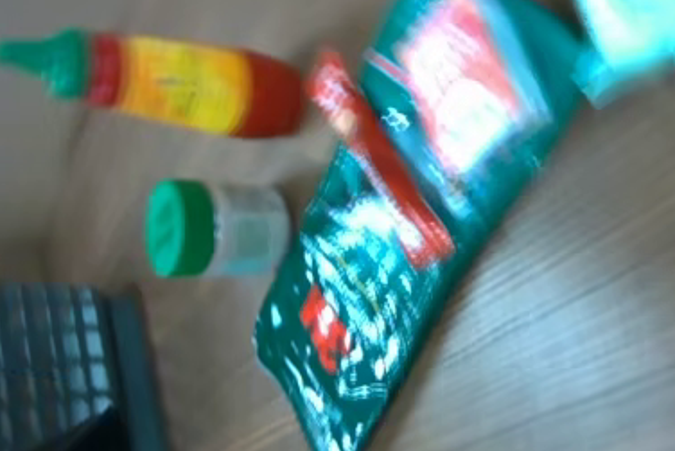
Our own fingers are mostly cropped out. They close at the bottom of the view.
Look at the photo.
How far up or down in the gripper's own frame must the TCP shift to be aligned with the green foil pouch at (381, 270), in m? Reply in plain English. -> The up/down offset of the green foil pouch at (381, 270) from the tool axis, in the gripper's own frame, is 0.087 m down.
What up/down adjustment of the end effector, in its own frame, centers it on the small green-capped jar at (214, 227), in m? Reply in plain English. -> The gripper's vertical error to the small green-capped jar at (214, 227), expressed in its own frame, is 0.083 m down.
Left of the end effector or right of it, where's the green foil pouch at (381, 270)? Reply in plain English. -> From the hand's current position, the green foil pouch at (381, 270) is to the left.
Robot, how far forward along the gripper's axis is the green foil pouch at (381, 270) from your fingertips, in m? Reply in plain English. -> In the gripper's forward direction, the gap from the tips to the green foil pouch at (381, 270) measures 0.221 m.
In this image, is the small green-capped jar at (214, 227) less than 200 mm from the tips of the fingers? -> No
